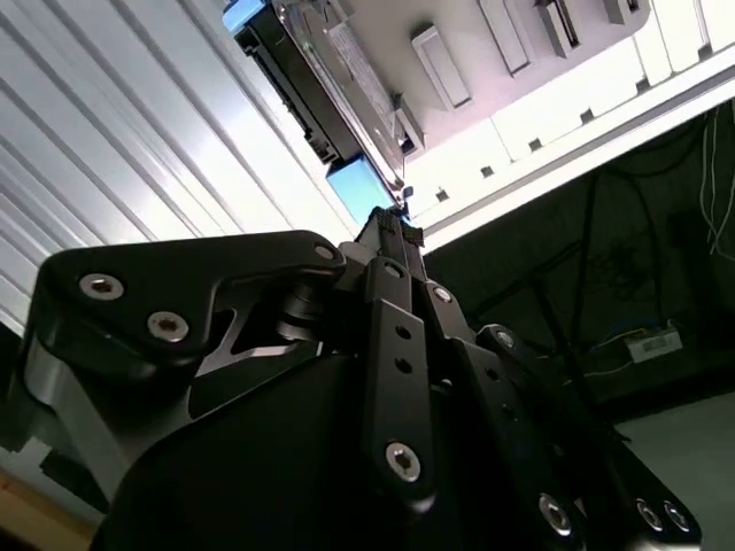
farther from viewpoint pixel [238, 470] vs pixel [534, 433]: Pixel [534, 433]
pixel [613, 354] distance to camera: 147.4 centimetres
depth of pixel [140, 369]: 6.7 centimetres
